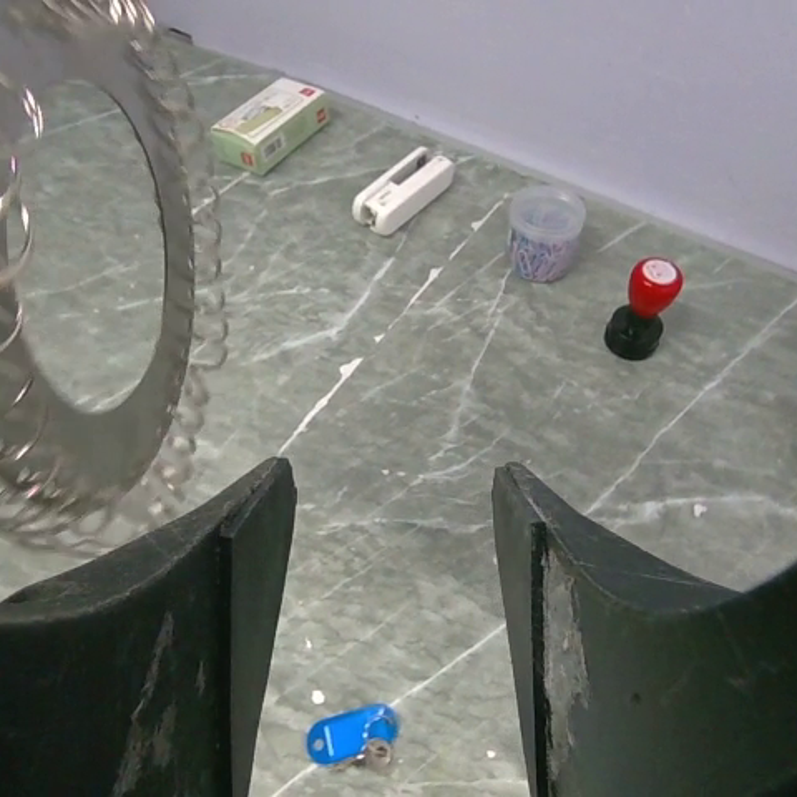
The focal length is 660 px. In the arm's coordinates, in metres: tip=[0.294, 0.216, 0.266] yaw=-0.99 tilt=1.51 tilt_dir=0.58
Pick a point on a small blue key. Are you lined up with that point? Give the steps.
Small blue key: pixel (337, 739)
Where the gripper would land if lowered straight down: (411, 701)
Error right in the image ~ -0.038 m
Error up in the image ~ -0.020 m
Image right, in the arm's axes = (cos(yaw), sin(yaw)) = (cos(-0.99), sin(-0.99)) = (0.549, -0.836)
Image up, in the arm's axes = (-sin(yaw), cos(yaw)) = (0.836, 0.549)
Move = error right * image right + error up * image up = -0.038 * (0.549, -0.836) + (-0.020) * (0.836, 0.549) = (-0.038, 0.021) m
Target = tip + move = (0.294, 0.216) + (-0.038, 0.021) = (0.256, 0.237) m
Distance to move = sqrt((-0.038)**2 + 0.021**2) = 0.043 m
Lined up (within 0.02 m)? 0.043 >= 0.02, so no
